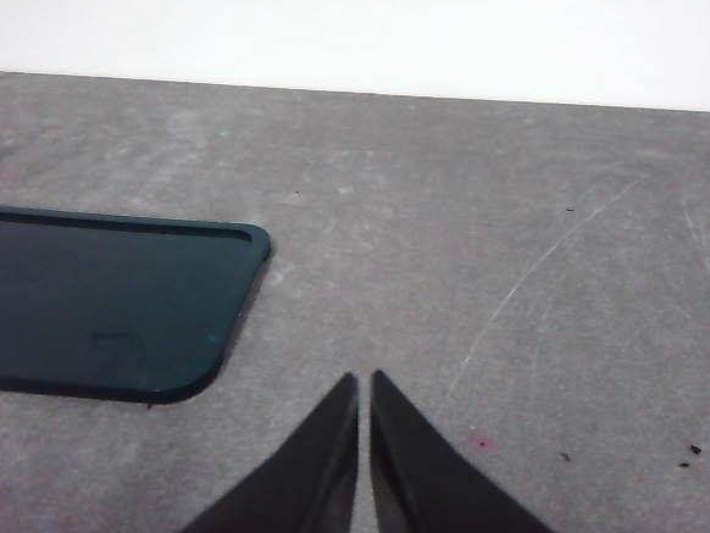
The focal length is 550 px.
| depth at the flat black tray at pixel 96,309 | 322 mm |
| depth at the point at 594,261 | 385 mm |
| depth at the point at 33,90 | 665 mm |
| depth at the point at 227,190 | 461 mm |
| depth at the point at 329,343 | 307 mm |
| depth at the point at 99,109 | 617 mm |
